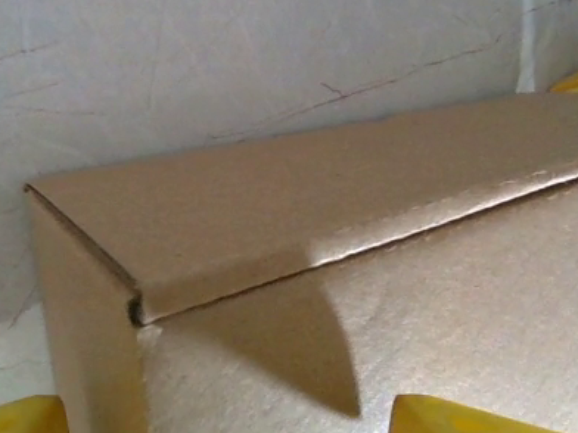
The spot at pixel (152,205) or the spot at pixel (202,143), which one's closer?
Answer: The spot at pixel (152,205) is nearer.
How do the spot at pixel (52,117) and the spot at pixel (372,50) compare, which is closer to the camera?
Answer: That's the spot at pixel (52,117).
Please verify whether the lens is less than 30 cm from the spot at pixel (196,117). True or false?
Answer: True.
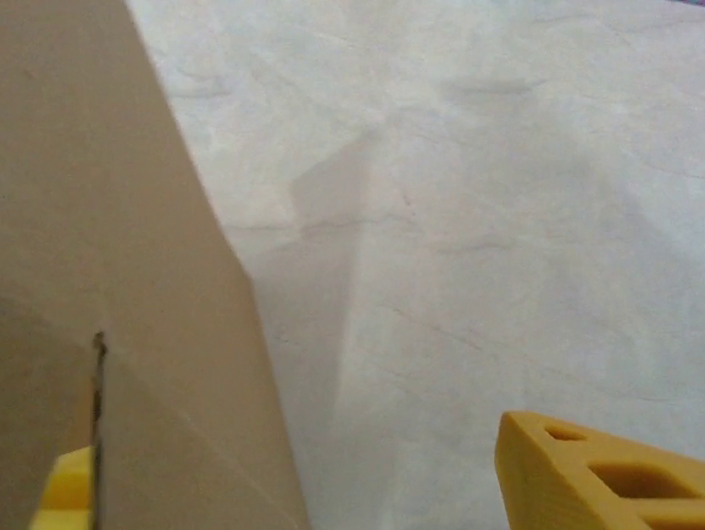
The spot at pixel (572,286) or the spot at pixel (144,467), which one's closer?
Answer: The spot at pixel (144,467) is nearer.
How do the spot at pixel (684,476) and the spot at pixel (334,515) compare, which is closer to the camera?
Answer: That's the spot at pixel (684,476).
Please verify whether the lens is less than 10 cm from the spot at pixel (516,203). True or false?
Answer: False.
